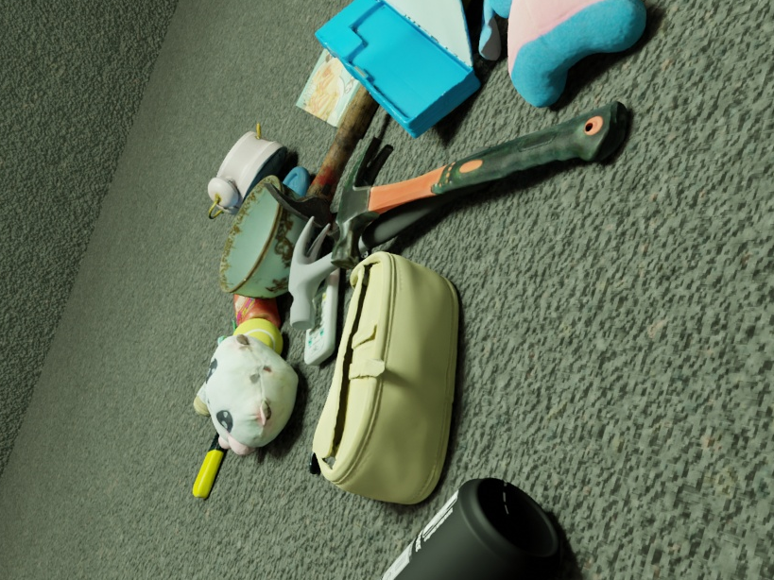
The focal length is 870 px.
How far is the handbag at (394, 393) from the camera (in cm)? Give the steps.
Edge pixels: (422, 265), (367, 498)
Actual size across the view ≈ 22.0 cm
Apparent size = √((422 − 367)² + (498 − 265)²) = 239 px
Distance from the camera = focal length × actual size / apparent size = 870 × 22.0 / 239 = 80.1 cm
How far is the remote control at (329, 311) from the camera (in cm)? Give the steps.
Edge pixels: (327, 277), (319, 364)
Actual size across the view ≈ 10.2 cm
Apparent size = √((327 − 319)² + (364 − 277)²) = 87 px
Distance from the camera = focal length × actual size / apparent size = 870 × 10.2 / 87 = 102.0 cm
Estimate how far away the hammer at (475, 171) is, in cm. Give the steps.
Edge pixels: (335, 230), (624, 105)
Actual size across the view ≈ 28.6 cm
Apparent size = √((624 − 335)² + (230 − 105)²) = 315 px
Distance from the camera = focal length × actual size / apparent size = 870 × 28.6 / 315 = 79.0 cm
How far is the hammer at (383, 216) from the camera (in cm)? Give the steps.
Edge pixels: (290, 325), (498, 146)
Actual size across the view ≈ 28.9 cm
Apparent size = √((498 − 290)² + (325 − 146)²) = 274 px
Distance from the camera = focal length × actual size / apparent size = 870 × 28.9 / 274 = 91.8 cm
